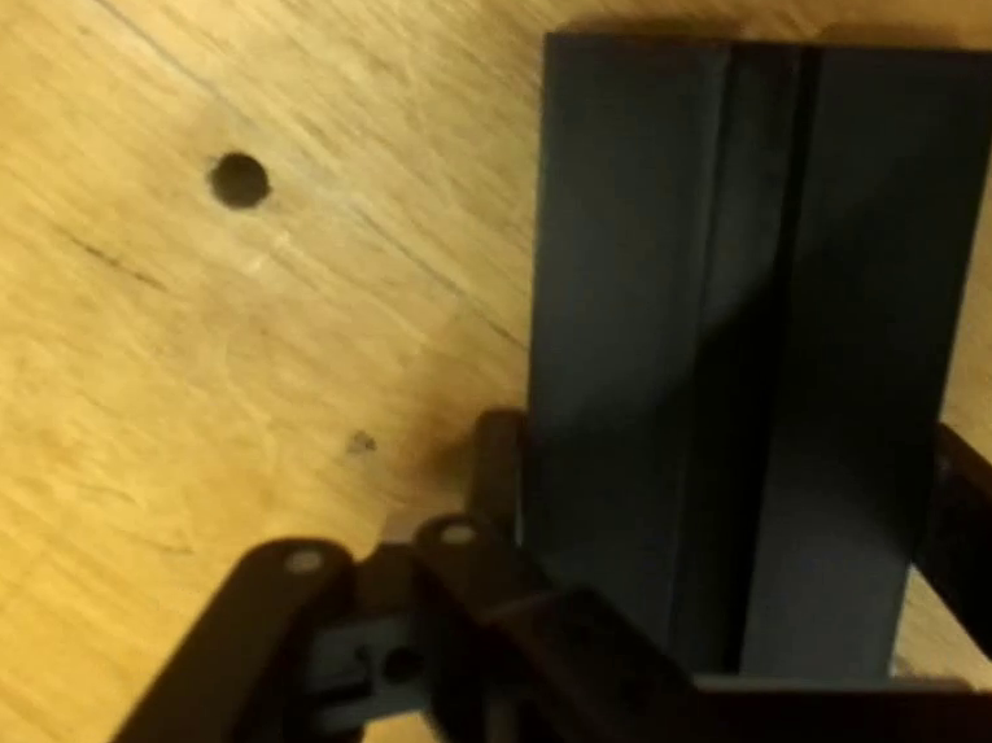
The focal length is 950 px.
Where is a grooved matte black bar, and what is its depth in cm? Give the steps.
Pixel: (759, 195)
Edge pixels: (532, 347), (946, 368)
Size in pixels = sqrt((946 - 532)^2 + (368 - 347)^2) = 415 px
True size ≈ 6.1 cm
Depth = focal length * true size / size in pixels = 950 * 6.1 / 415 = 14.0 cm
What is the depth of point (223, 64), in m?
0.147
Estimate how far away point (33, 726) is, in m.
0.191
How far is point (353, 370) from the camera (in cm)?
16.3
